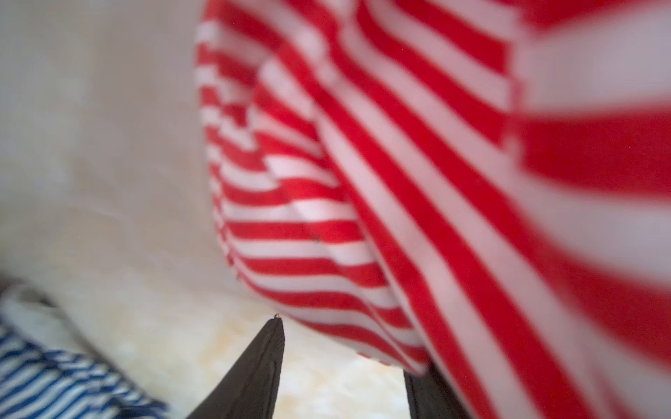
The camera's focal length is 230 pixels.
I want to know how far point x=230, y=310 is from the camera.
A. 4.6 in
B. 2.3 in
C. 18.4 in
D. 9.2 in
-> A
Distance of point x=95, y=245 from the lens?
A. 2.5 in
B. 4.6 in
C. 1.3 in
D. 0.7 in
-> B
Find the distance between point x=168, y=207 and the camera.
A. 3.9 in
B. 1.4 in
C. 2.3 in
-> A
How far apart are point x=168, y=207 and point x=95, y=245 in real space, point to point?
A. 0.6 in
B. 1.1 in
C. 0.3 in
D. 2.1 in
-> D
the depth at point x=222, y=359?
A. 3.0 in
B. 5.2 in
-> B
What's the z-distance of point x=59, y=203 from the camera?
A. 2.6 in
B. 1.6 in
C. 4.3 in
-> C
